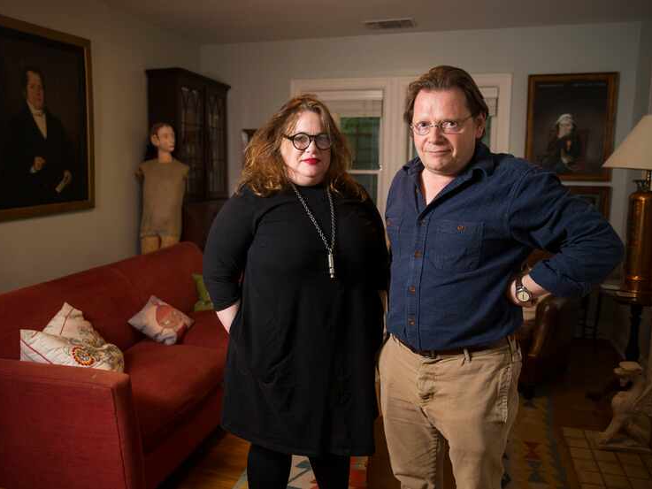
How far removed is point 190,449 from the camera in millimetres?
2303

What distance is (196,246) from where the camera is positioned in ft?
12.7

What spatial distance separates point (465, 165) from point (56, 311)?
1.92m

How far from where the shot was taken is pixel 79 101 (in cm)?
347

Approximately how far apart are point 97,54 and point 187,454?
278 centimetres

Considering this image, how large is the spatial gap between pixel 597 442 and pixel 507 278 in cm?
184

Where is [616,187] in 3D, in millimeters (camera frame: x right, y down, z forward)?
(2331, -455, 4377)

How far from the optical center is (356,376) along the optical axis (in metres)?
1.47

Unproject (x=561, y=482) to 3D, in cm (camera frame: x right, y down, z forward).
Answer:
(100, 101, 231)

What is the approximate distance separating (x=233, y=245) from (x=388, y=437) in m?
0.67

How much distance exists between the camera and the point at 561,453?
256 cm

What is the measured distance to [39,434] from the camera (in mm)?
1860

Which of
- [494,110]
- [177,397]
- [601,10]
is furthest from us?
[494,110]

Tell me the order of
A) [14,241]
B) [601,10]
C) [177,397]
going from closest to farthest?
[177,397] < [14,241] < [601,10]

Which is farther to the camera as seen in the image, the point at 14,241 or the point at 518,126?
the point at 518,126

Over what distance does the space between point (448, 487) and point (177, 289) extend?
1887mm

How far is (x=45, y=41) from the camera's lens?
125 inches

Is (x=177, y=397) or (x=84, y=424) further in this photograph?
(x=177, y=397)

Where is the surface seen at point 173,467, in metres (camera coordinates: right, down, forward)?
(-0.62, 0.90, 2.17)

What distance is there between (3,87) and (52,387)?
1922 millimetres

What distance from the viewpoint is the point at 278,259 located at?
1404 millimetres

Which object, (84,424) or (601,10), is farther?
(601,10)

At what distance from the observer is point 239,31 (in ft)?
14.9
